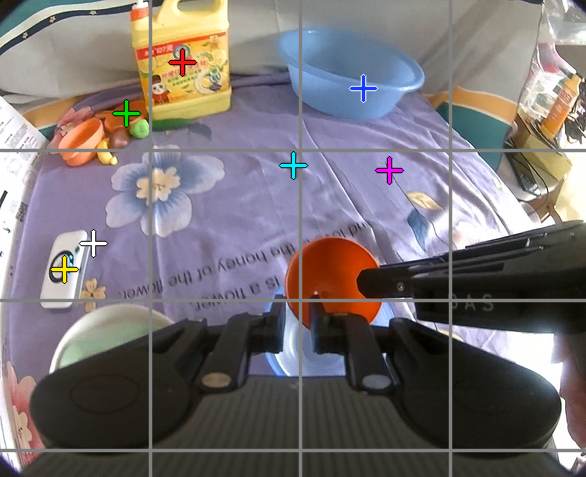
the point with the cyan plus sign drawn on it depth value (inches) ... 14
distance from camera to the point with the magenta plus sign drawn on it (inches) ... 15
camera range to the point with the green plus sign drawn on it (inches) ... 16
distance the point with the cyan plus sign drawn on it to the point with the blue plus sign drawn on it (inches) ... 6
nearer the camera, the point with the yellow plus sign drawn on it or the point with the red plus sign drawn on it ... point with the yellow plus sign drawn on it
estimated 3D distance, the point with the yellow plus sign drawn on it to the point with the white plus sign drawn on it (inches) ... 2
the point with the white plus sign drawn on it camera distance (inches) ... 10
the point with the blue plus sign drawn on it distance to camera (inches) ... 14
